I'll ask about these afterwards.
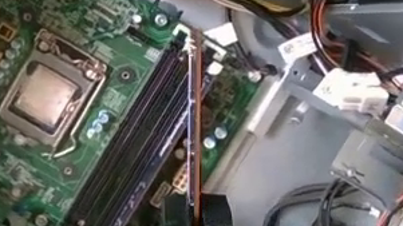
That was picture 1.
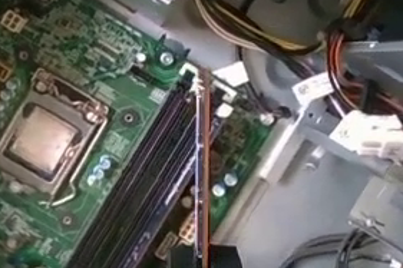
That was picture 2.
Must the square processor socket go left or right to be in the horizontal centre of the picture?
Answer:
right
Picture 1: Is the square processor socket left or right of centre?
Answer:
left
